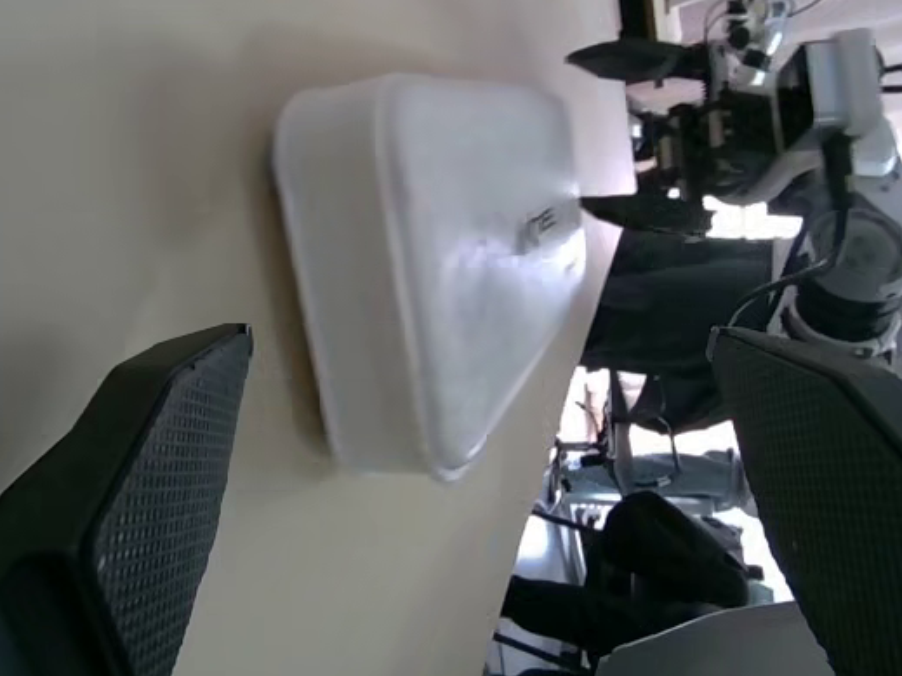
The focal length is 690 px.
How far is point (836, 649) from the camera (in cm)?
7.2
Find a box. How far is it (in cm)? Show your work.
Location: (431, 277)
Edge pixels: (409, 75), (474, 459)
Apparent span = √((474 - 409)² + (459 - 75)²) = 389 px
Physical span ≈ 8.5 cm
Distance from the camera = focal length × physical span / apparent span = 690 × 8.5 / 389 = 15.1 cm
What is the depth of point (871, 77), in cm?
29.6
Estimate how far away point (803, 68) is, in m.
0.302
